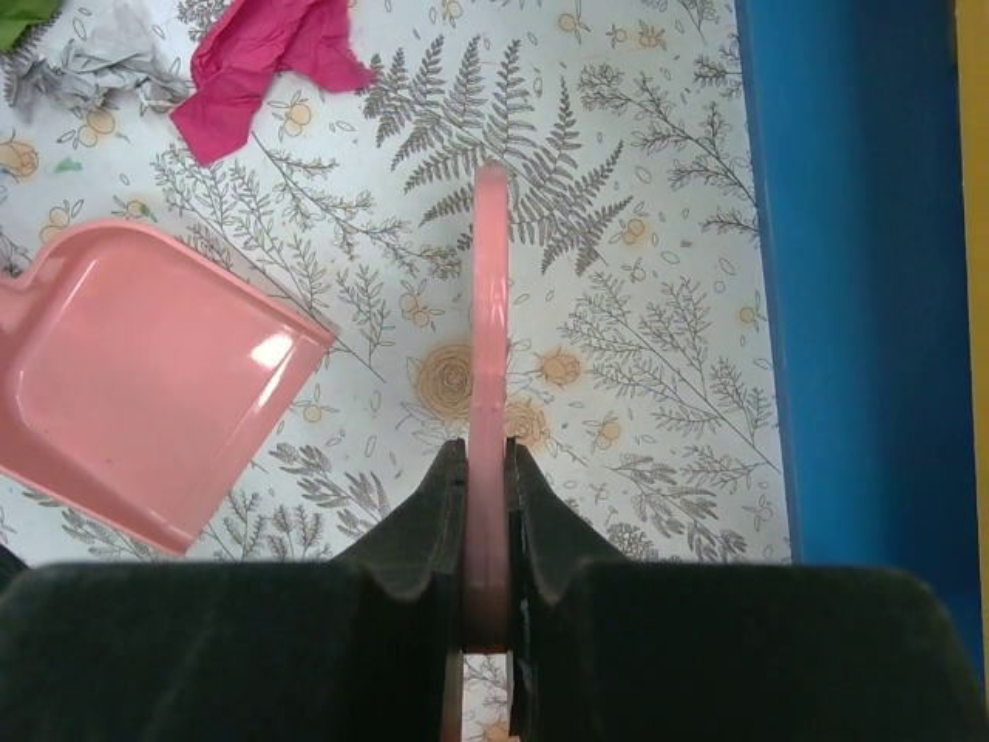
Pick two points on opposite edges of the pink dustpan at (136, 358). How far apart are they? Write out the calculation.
Real size ≈ 13.8 cm
Edge pixels: (55, 497), (198, 255)
Apparent size = √((198 - 55)² + (497 - 255)²) = 281 px
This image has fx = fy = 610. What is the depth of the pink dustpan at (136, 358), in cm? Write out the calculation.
Depth = focal length × real size / apparent size = 610 × 13.8 / 281 = 30.0 cm
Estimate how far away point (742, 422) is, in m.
0.340
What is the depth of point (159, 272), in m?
0.296
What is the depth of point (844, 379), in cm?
32.8
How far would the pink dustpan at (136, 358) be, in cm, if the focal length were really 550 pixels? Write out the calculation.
Depth = focal length × real size / apparent size = 550 × 13.8 / 281 = 27.0 cm
